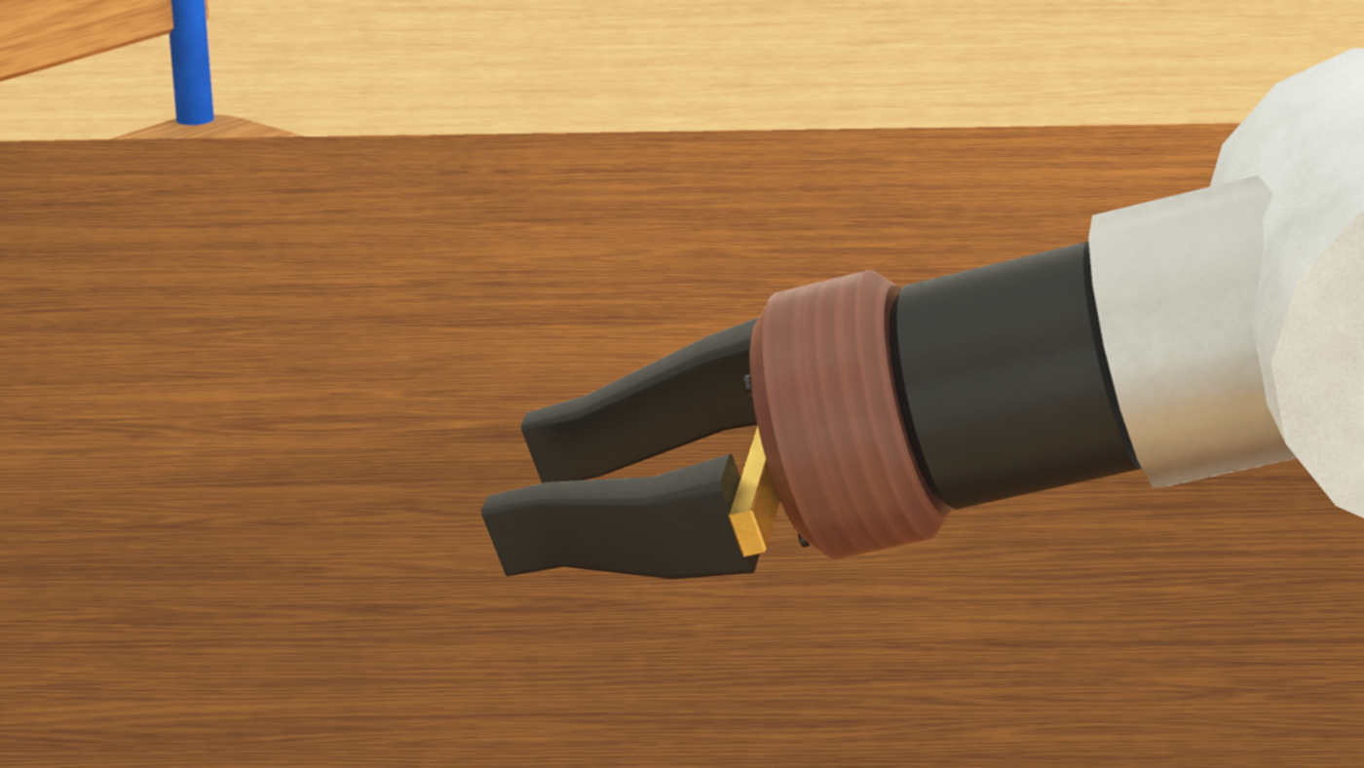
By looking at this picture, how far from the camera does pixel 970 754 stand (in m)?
1.020

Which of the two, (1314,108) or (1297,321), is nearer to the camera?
(1297,321)

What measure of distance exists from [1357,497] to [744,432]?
0.585 meters

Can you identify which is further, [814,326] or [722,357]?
[722,357]

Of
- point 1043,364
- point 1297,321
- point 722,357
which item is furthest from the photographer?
point 722,357

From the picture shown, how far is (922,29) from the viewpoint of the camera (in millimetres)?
4181

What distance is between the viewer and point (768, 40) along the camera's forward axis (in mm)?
4148

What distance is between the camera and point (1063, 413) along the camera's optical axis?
726mm

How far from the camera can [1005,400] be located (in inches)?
28.64

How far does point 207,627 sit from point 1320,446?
20.86 inches

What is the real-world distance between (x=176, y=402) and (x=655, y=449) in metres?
0.541

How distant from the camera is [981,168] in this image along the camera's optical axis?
5.148 ft

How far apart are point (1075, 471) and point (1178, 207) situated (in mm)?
66

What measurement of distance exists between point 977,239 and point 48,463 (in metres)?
0.459

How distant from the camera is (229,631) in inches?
43.79

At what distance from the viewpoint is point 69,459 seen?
4.118 ft

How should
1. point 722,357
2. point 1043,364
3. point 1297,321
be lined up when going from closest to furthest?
1. point 1297,321
2. point 1043,364
3. point 722,357

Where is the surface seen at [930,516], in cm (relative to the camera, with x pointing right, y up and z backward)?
(5.9, -3.1, -75.0)

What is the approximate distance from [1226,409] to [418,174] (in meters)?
0.907

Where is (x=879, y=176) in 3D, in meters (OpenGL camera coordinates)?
(0.098, 0.103, -1.559)

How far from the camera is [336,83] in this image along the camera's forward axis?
4.006 m

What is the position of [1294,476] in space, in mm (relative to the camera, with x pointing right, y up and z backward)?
(237, -36, -1217)

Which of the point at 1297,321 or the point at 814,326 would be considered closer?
the point at 1297,321
